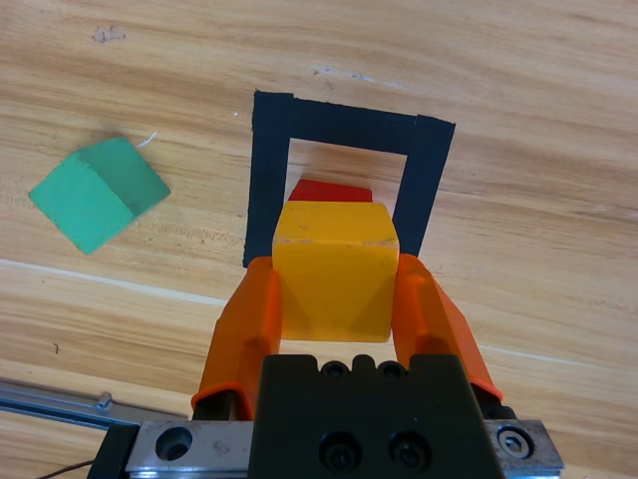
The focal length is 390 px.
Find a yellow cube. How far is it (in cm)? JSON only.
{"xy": [335, 248], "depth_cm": 12.5}
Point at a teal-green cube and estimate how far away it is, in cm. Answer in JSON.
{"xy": [103, 185], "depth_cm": 18.4}
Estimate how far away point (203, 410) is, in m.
0.08
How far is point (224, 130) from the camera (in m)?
0.21
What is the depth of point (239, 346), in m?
0.10
